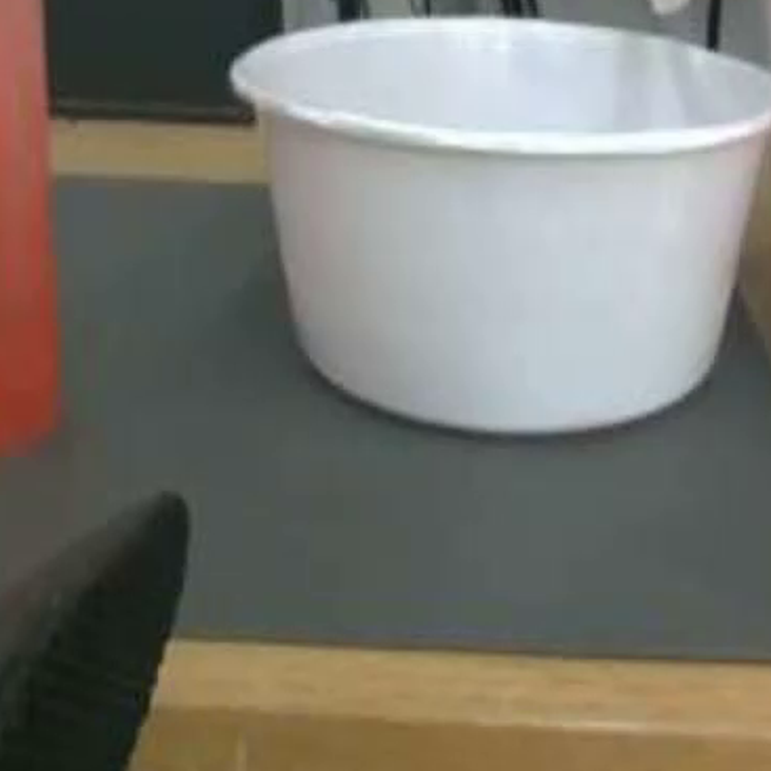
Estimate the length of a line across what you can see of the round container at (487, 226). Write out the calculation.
Actual size: about 18.0 cm
Edges: (279, 226), (742, 226)
Apparent size = 742 - 279 = 463 px
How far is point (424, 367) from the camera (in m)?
0.385
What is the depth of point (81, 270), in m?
0.512
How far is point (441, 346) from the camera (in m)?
0.378
